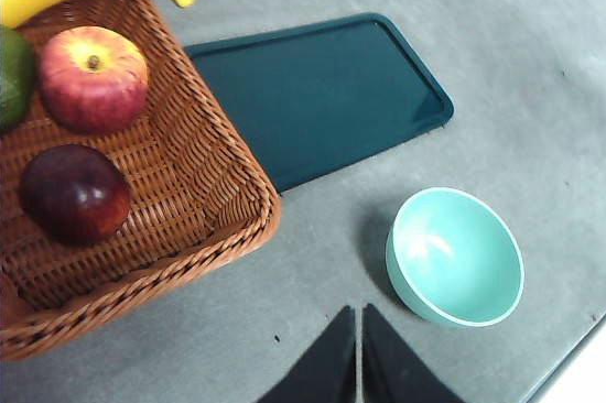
1. For the TCP to reach the red-and-yellow apple, what translation is needed in the TCP frame?
17.6 centimetres left / 3.2 centimetres up / 23.4 centimetres forward
2. Tell me whether the hand should shift up or down, as the wrist camera sees it, to point at the green fruit.
up
3. gripper to the green fruit: go left or go right?
left
4. Is the brown wicker basket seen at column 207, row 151 at a distance of less than 17 centimetres from the tips of the gripper fingers? Return a boolean.
false
